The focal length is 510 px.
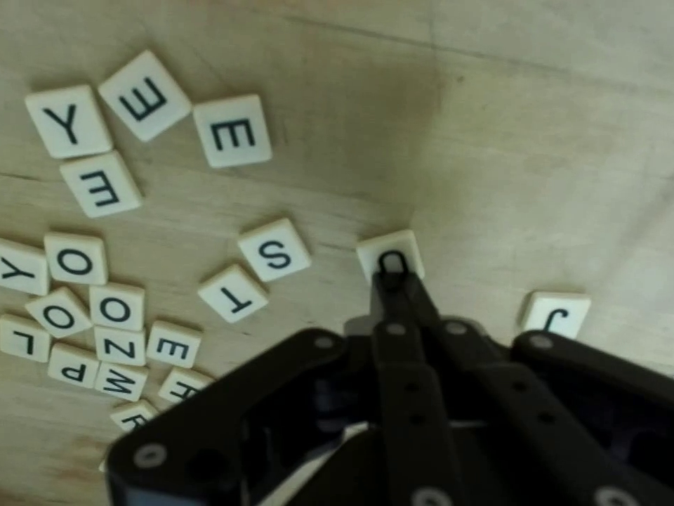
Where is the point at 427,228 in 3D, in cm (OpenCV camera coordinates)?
(2.8, -0.8, 16.6)

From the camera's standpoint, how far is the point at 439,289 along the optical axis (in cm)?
18.0

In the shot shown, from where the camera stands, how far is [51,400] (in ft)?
0.712

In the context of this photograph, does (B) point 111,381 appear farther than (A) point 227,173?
Yes

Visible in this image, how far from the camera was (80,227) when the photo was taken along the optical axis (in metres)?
0.165

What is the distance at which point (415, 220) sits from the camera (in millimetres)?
164

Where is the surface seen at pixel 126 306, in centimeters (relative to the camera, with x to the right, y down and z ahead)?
(-7.5, 1.9, 17.9)

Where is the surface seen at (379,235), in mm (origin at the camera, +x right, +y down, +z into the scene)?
(13, -6, 167)

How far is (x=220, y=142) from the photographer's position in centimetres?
14.3

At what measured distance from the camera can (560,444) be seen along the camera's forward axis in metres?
0.083

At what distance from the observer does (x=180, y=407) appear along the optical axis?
0.095m

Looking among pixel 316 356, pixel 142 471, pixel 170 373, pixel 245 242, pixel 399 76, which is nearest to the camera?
pixel 142 471

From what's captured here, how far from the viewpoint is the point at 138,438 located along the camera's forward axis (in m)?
0.087

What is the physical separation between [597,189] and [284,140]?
0.305ft

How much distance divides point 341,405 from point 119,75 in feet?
0.335

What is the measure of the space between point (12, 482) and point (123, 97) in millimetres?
230

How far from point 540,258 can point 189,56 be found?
124 mm

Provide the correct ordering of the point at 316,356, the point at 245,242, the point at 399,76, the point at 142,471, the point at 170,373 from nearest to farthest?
1. the point at 142,471
2. the point at 316,356
3. the point at 399,76
4. the point at 245,242
5. the point at 170,373

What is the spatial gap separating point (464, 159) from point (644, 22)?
0.170ft

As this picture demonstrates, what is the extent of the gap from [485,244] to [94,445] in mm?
199

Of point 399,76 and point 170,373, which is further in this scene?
point 170,373

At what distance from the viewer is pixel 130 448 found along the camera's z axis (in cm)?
8.4

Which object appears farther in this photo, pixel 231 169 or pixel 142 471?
pixel 231 169
